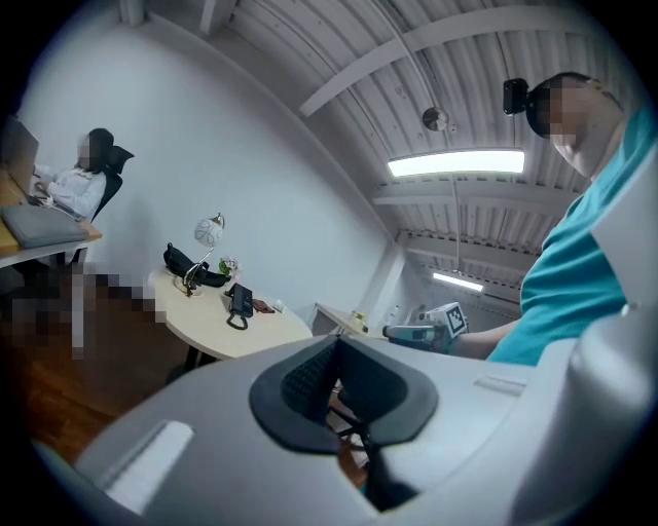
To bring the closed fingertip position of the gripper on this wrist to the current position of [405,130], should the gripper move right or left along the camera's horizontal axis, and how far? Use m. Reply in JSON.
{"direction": "right", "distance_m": 0.833}

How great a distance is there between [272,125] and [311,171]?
2.286 ft

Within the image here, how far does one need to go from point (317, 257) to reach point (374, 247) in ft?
4.58

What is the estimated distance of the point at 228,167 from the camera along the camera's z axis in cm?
121.0

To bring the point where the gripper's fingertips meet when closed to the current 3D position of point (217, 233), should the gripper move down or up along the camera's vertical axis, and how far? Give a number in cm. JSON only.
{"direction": "up", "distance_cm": 16.9}

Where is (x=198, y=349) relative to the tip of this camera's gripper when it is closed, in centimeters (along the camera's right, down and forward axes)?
(-39.3, 20.6, 22.5)

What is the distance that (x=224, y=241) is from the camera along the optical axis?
136.9 cm

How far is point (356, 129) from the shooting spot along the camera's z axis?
1.62 metres

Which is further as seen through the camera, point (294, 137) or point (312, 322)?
point (312, 322)

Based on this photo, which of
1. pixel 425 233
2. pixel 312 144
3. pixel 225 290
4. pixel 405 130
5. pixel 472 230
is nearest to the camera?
pixel 225 290

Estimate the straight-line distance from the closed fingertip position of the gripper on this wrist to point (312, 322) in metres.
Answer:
2.43

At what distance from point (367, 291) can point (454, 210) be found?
89.08 inches

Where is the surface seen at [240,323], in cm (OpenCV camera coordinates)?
(-40.1, 27.3, 60.1)

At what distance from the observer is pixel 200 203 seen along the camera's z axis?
1141 mm

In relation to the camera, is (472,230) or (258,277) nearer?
(258,277)

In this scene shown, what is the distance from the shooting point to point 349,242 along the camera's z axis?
2536 mm

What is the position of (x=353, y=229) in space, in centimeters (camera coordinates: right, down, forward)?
(36.4, -52.7, 252.1)

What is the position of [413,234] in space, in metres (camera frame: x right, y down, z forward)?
(1.953, -0.631, 3.392)

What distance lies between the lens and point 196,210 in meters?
1.13

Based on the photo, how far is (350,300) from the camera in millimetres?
2924

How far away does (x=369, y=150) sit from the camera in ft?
6.09

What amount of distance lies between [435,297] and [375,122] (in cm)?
478.2

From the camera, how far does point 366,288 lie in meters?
3.19

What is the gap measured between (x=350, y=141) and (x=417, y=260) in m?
4.02

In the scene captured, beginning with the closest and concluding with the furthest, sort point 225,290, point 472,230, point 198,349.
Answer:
1. point 198,349
2. point 225,290
3. point 472,230

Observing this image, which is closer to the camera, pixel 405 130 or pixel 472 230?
pixel 405 130

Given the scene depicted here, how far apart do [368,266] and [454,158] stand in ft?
7.78
